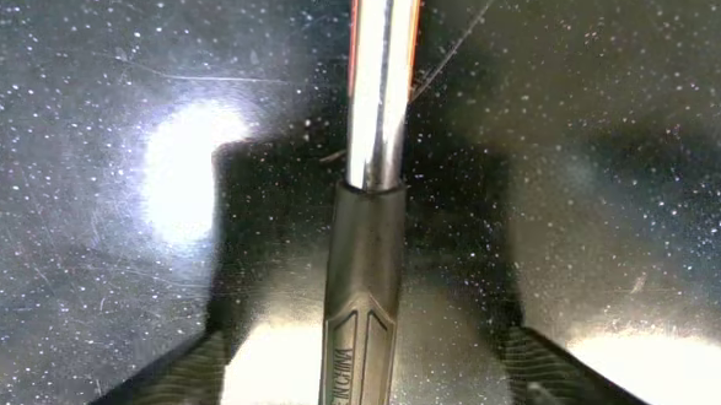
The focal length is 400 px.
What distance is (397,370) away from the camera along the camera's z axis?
0.319 ft

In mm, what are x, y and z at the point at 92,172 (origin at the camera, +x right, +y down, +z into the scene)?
(-53, -6, 79)

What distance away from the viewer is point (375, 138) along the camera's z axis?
0.221ft

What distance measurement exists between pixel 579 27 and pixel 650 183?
0.04 metres

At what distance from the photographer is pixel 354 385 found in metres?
0.08

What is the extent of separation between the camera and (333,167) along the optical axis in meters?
0.08

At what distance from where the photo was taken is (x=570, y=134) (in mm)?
78

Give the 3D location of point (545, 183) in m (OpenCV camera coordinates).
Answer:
(0.038, -0.004, 0.081)

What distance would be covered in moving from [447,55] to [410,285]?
48mm

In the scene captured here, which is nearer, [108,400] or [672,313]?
[108,400]

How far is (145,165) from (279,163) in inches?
1.03

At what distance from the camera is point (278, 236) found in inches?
3.31

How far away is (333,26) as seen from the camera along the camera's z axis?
7.0 cm

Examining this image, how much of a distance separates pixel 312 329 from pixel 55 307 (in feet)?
0.19

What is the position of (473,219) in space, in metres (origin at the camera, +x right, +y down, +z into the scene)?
(0.024, 0.003, 0.084)

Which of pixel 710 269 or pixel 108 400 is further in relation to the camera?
pixel 710 269

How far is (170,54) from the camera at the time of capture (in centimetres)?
7.2

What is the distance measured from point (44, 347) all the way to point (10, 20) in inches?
2.79

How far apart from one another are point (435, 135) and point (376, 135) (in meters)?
0.02

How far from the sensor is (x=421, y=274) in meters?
0.09
